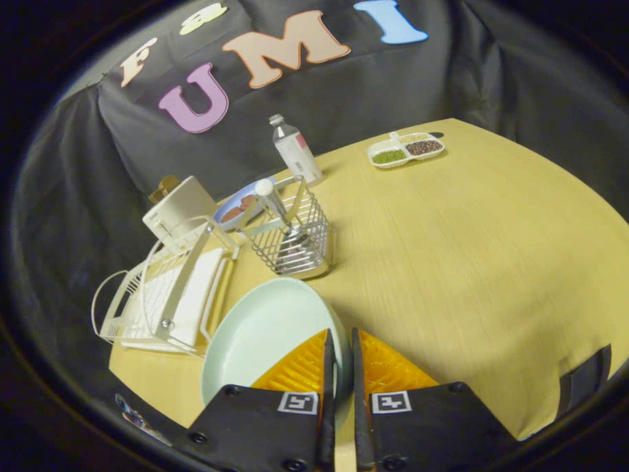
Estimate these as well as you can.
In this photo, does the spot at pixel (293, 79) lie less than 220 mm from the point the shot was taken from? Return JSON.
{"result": false}

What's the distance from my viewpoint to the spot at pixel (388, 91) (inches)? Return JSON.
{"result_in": 20.9}

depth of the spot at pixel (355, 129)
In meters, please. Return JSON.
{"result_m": 0.654}

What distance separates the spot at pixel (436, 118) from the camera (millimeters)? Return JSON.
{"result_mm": 544}

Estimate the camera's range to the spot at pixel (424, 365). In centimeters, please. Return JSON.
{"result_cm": 13.5}

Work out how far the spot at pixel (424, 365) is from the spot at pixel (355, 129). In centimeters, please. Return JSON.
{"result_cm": 73.7}

